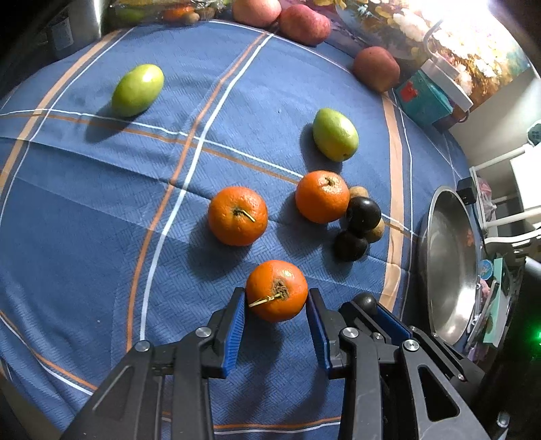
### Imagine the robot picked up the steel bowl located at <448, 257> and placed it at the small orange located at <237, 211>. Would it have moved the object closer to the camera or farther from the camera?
closer

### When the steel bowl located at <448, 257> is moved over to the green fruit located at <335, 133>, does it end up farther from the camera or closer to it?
closer

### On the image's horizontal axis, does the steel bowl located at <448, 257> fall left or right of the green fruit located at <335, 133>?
right

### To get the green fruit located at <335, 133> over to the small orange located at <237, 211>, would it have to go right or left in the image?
left

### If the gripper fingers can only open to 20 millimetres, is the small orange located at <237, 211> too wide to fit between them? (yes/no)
yes

